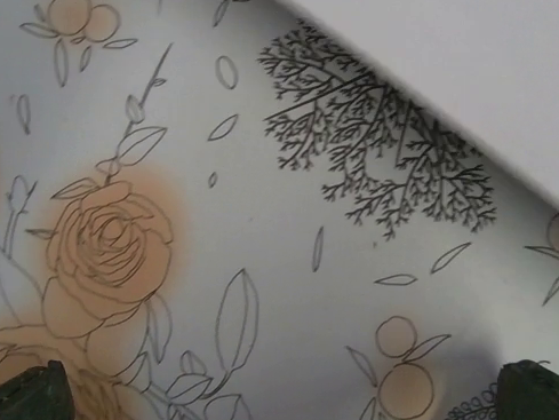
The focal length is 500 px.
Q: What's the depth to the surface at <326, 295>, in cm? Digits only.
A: 10.1
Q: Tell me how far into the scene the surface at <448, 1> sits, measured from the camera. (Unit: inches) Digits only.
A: 4.2
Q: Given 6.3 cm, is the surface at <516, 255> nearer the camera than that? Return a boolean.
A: false
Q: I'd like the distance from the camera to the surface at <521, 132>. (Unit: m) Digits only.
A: 0.103
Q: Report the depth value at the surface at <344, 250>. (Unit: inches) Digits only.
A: 4.0
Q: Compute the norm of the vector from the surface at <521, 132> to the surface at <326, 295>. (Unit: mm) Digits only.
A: 53
